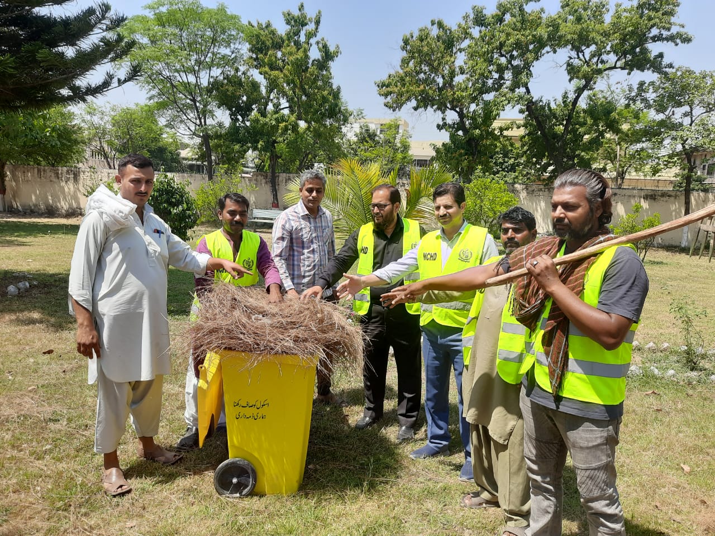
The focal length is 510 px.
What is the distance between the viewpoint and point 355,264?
11117mm

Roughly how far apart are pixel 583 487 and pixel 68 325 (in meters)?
6.48

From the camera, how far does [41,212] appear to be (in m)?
23.0

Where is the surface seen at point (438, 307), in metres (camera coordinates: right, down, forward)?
(0.54, 0.27, 3.38)

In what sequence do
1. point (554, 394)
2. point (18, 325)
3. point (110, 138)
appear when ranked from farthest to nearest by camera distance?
1. point (110, 138)
2. point (18, 325)
3. point (554, 394)

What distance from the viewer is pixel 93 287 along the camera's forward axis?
3.01m

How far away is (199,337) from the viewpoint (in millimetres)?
2848

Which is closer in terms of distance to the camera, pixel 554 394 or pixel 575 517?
pixel 554 394

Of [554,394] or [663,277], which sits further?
[663,277]

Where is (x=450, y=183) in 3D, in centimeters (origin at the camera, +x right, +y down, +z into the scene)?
(62, -56, 335)

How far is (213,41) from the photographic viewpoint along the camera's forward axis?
22578mm

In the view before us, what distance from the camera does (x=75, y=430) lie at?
3.81 metres

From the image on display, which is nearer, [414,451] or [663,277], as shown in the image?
[414,451]

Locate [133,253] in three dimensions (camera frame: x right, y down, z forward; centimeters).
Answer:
(-136, -9, 309)

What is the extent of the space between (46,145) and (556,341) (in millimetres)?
24875

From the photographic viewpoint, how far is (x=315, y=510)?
294 cm

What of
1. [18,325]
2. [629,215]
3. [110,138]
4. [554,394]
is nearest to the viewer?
[554,394]

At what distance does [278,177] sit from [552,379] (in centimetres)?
2233

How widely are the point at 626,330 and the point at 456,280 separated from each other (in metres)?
0.94

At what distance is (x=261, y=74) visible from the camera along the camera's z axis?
21859mm

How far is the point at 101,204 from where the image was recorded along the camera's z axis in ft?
9.78

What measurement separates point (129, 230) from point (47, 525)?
167cm

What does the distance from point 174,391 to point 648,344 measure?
5.58 m
